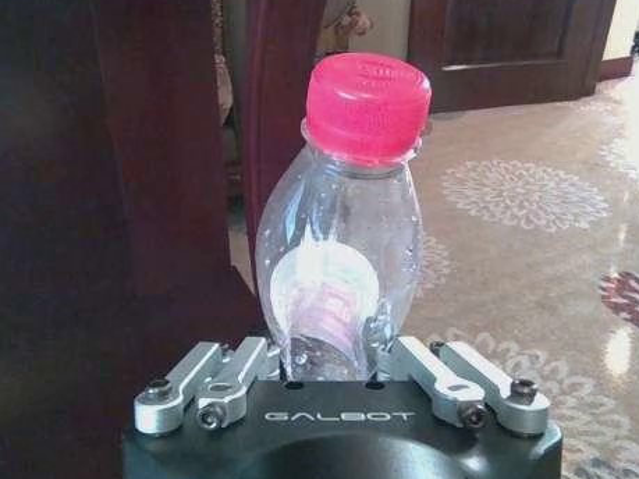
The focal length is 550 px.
Q: At what distance from the camera does pixel (67, 199) appear? I need it in centimetres. No need to be exact. Spell it out.
A: eighty-two centimetres
Q: What's the camera depth reading for pixel (120, 7)? I need it in centimetres. No need to be exact. Spell it out.
A: seventy-seven centimetres
Q: How far are pixel (67, 199) and pixel (504, 98) from each other? I need it in centimetres. No need to be exact. Spell it out.
A: one hundred eighty-four centimetres
Q: Along the viewing direction, how far away is pixel (81, 467)? I need it in centimetres. No need to be exact. Spell it out.
A: seventy-two centimetres
Q: How far does pixel (13, 43) lie from the point of view of this shot? I need it in centimetres. No need to be exact. Spell it out.
A: sixty-eight centimetres
Q: More than 400 centimetres between the camera and pixel (504, 98)? Reply YES or NO.
A: NO
Q: please estimate depth for pixel (596, 280)
I need it in centimetres. No need to be exact. Spell it out.
A: one hundred twenty centimetres
Q: Does pixel (614, 208) sit beyond the 300 centimetres mark from the camera? Reply YES or NO.
A: NO
